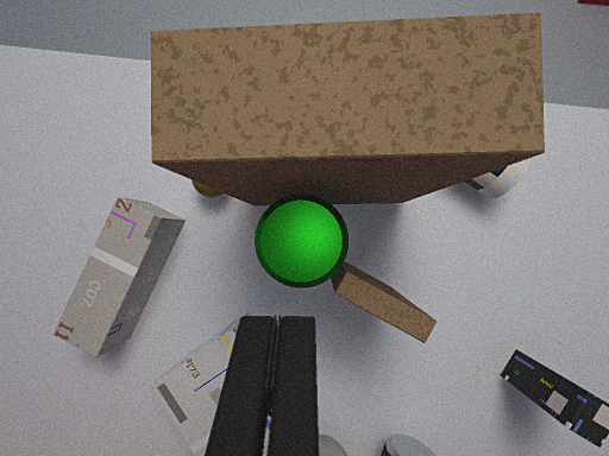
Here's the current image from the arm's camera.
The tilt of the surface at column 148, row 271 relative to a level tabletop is 90°.
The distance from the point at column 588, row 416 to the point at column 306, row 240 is 0.236 meters.
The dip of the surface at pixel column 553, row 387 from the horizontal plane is 90°.
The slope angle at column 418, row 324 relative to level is 0°.
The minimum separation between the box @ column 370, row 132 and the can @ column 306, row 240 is 0.006 meters.
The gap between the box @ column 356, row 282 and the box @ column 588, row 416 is 0.131 meters.
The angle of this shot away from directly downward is 3°.
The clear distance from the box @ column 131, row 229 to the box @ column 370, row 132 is 0.071 meters.
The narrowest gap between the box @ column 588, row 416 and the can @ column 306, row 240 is 0.198 meters.
